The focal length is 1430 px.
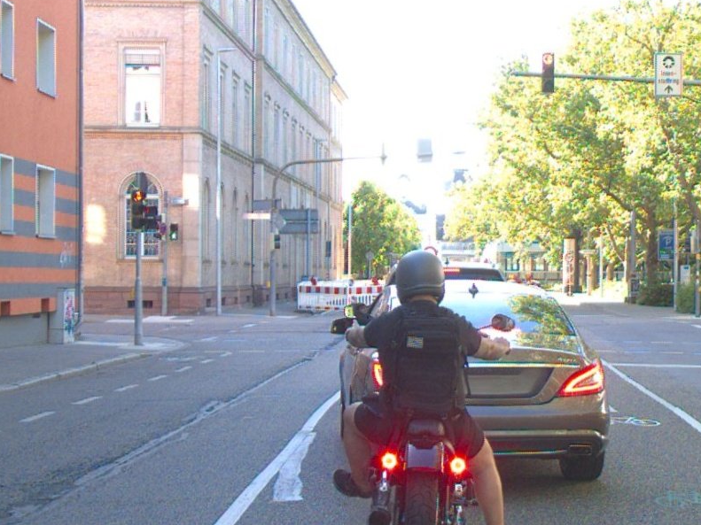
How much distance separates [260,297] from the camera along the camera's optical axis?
6110 cm

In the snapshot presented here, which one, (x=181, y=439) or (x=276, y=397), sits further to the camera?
(x=276, y=397)

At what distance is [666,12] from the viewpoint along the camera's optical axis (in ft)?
173

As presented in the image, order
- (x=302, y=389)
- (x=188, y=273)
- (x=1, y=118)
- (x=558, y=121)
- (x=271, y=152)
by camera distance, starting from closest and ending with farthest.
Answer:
(x=302, y=389) < (x=1, y=118) < (x=188, y=273) < (x=271, y=152) < (x=558, y=121)

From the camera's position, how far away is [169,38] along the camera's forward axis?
4901cm

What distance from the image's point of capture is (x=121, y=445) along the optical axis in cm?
1344

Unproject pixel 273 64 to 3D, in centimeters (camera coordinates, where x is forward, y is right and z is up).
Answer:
(6512, -343, 850)

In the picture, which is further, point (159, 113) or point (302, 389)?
point (159, 113)

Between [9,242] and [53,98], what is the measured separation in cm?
401

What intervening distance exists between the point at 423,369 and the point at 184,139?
140ft

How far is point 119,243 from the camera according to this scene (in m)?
49.1

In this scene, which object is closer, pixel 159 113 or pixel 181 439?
pixel 181 439

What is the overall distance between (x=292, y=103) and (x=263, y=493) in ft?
205

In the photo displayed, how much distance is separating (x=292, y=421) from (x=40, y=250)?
49.9 feet

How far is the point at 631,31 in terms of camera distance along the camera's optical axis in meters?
52.4

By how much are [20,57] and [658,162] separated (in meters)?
33.2

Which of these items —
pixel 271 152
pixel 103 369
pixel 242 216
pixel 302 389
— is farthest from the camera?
pixel 271 152

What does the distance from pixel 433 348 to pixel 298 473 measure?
14.2ft

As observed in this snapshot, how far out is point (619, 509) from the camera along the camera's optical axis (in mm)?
9221

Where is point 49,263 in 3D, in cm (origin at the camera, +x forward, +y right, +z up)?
(2962, -604, -1)

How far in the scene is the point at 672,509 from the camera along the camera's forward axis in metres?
9.19

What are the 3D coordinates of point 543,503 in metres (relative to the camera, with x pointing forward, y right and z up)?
(9.38, 1.27, -1.52)

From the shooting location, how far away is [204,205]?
49.5m
